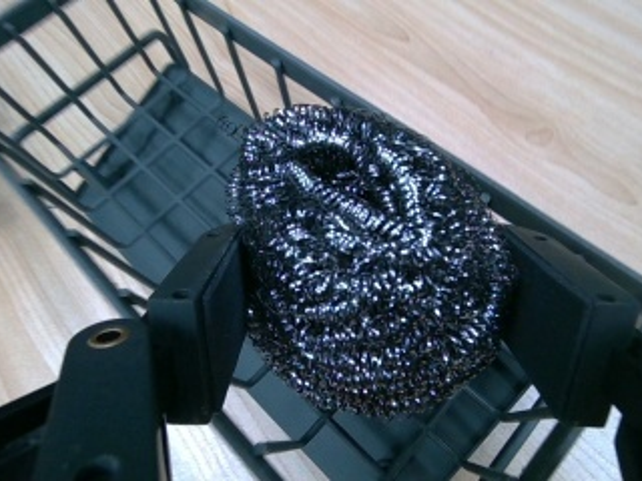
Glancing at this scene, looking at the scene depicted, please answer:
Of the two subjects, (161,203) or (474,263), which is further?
(161,203)

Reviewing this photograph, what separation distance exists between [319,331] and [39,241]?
0.23m

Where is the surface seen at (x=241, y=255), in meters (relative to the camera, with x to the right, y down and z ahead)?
(-0.016, 0.003, 0.090)

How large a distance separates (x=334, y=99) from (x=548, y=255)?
8.1 cm

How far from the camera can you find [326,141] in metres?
0.09

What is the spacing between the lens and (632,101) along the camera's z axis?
23.5 centimetres

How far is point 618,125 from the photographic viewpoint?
23.0 centimetres

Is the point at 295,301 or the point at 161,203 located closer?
the point at 295,301

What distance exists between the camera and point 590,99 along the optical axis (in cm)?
23.9

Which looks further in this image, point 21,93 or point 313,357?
point 21,93

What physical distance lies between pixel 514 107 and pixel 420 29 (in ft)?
0.27

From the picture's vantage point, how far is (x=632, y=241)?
20.3cm

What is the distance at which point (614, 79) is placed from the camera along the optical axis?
0.24 meters

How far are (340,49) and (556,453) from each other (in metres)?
0.26

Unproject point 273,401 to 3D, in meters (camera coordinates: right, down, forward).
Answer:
(-0.019, 0.066, 0.179)

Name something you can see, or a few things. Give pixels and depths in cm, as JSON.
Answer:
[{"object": "shiny steel-wool scouring ball", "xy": [368, 257], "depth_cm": 7.6}]

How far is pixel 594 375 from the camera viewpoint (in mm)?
69

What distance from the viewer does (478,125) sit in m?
0.24
